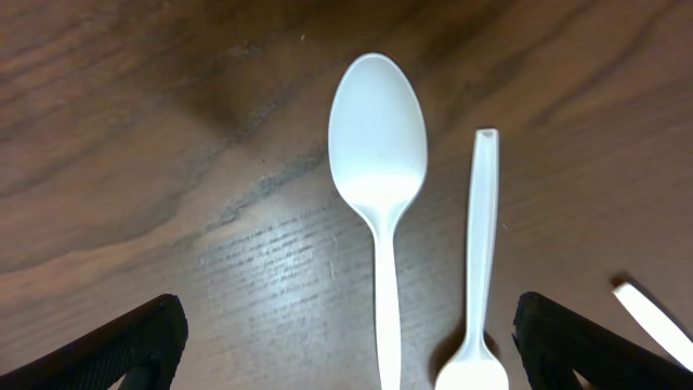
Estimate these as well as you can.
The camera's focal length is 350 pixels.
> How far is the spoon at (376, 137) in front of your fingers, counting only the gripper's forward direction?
5.7 centimetres.
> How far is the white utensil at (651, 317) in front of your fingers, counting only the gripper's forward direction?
5.8 centimetres.
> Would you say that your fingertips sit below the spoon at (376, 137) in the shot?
Yes.
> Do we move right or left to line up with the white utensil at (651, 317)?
Right.
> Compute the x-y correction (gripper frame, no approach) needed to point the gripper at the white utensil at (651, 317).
Right by 14.9 centimetres, down by 5.4 centimetres.
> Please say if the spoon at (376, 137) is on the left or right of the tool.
Right.
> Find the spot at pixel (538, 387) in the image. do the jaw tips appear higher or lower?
Higher.
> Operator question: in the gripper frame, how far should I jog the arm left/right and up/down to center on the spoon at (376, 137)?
Right by 1.2 centimetres, up by 3.6 centimetres.
